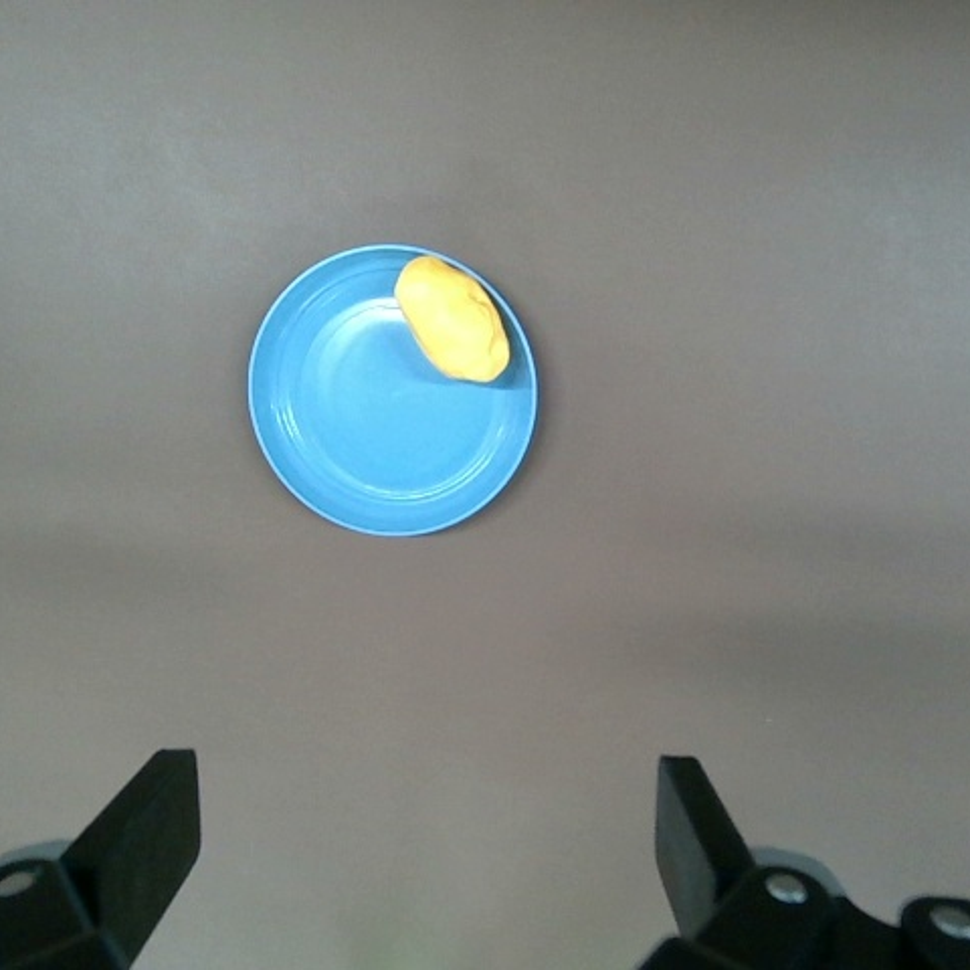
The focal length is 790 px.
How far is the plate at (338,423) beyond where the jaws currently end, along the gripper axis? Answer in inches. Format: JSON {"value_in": 16.1}
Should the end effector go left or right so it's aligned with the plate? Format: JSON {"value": "left"}
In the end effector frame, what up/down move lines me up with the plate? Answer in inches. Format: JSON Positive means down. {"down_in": -2.3}
